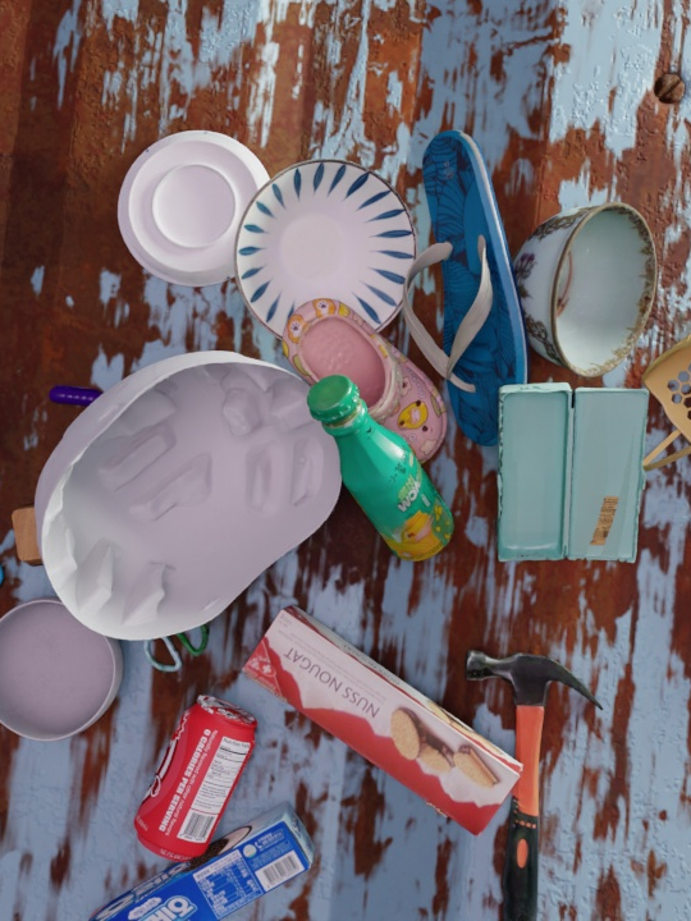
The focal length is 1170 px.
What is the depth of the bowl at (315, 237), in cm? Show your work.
Opposite edges: (234, 245), (417, 245)
True span ≈ 17.3 cm
Span in the image = 417 - 234 = 183 px
Distance from the camera = focal length · true span / span in the image = 1170 · 17.3 / 183 = 110.6 cm
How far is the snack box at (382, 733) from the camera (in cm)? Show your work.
Opposite edges: (264, 633), (504, 802)
True span ≈ 27.7 cm
Span in the image = √((504 - 264)² + (802 - 633)²) = 294 px
Distance from the camera = focal length · true span / span in the image = 1170 · 27.7 / 294 = 110.2 cm
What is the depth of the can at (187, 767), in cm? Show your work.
Opposite edges: (230, 702), (160, 856)
True span ≈ 16.0 cm
Span in the image = √((230 - 160)² + (856 - 702)²) = 169 px
Distance from the camera = focal length · true span / span in the image = 1170 · 16.0 / 169 = 110.8 cm
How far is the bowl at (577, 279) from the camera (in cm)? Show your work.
Opposite edges: (587, 207), (587, 378)
True span ≈ 16.0 cm
Span in the image = 378 - 207 = 171 px
Distance from the camera = focal length · true span / span in the image = 1170 · 16.0 / 171 = 109.5 cm
